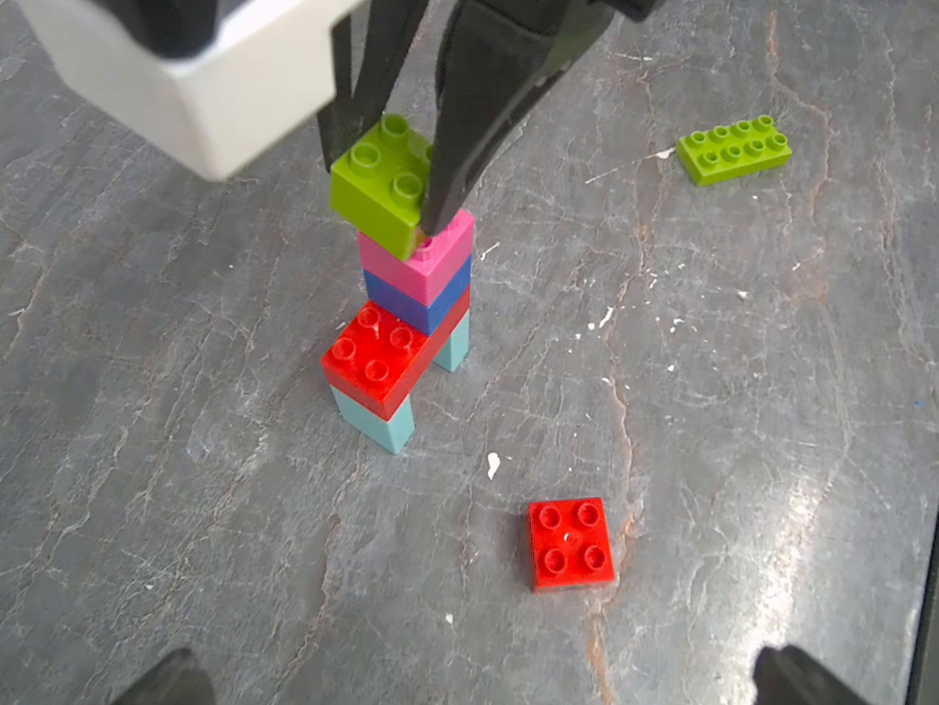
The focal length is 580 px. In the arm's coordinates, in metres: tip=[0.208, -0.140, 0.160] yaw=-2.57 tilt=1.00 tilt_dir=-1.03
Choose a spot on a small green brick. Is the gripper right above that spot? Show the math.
Small green brick: pixel (380, 180)
Where the gripper would land: (467, 692)
Gap right in the image: about -0.030 m
Gap up in the image: about 0.129 m
Image right, in the arm's axes = (cos(yaw), sin(yaw)) = (cos(-2.57), sin(-2.57)) = (-0.841, -0.541)
Image up, in the arm's axes = (-sin(yaw), cos(yaw)) = (0.541, -0.841)
Move = gap right * image right + gap up * image up = -0.030 * (-0.841, -0.541) + 0.129 * (0.541, -0.841) = (0.095, -0.092) m
Target = tip + move = (0.208, -0.140) + (0.095, -0.092) = (0.303, -0.232) m
Distance to move = sqrt(0.095^2 + (-0.092)^2) = 0.132 m
Lined up (within 0.02 m)? 0.132 >= 0.02, so no
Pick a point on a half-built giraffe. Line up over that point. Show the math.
Half-built giraffe: pixel (400, 347)
Where the gripper would land: (467, 692)
Gap right in the image: about -0.028 m
Gap up in the image: about 0.110 m
Image right, in the arm's axes = (cos(yaw), sin(yaw)) = (cos(-2.57), sin(-2.57)) = (-0.841, -0.541)
Image up, in the arm's axes = (-sin(yaw), cos(yaw)) = (0.541, -0.841)
Move = gap right * image right + gap up * image up = -0.028 * (-0.841, -0.541) + 0.110 * (0.541, -0.841) = (0.083, -0.077) m
Target = tip + move = (0.208, -0.140) + (0.083, -0.077) = (0.291, -0.217) m
Distance to move = sqrt(0.083^2 + (-0.077)^2) = 0.113 m
Already lined up (within 0.02 m)? 0.113 >= 0.02, so no
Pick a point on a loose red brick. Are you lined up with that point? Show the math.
Loose red brick: pixel (571, 546)
Where the gripper would land: (467, 692)
Gap right in the image: about 0.042 m
Gap up in the image: about 0.048 m
Image right, in the arm's axes = (cos(yaw), sin(yaw)) = (cos(-2.57), sin(-2.57)) = (-0.841, -0.541)
Image up, in the arm's axes = (-sin(yaw), cos(yaw)) = (0.541, -0.841)
Move = gap right * image right + gap up * image up = 0.042 * (-0.841, -0.541) + 0.048 * (0.541, -0.841) = (-0.009, -0.063) m
Target = tip + move = (0.208, -0.140) + (-0.009, -0.063) = (0.199, -0.203) m
Distance to move = sqrt((-0.009)^2 + (-0.063)^2) = 0.064 m
Lined up (within 0.02 m)? 0.064 >= 0.02, so no
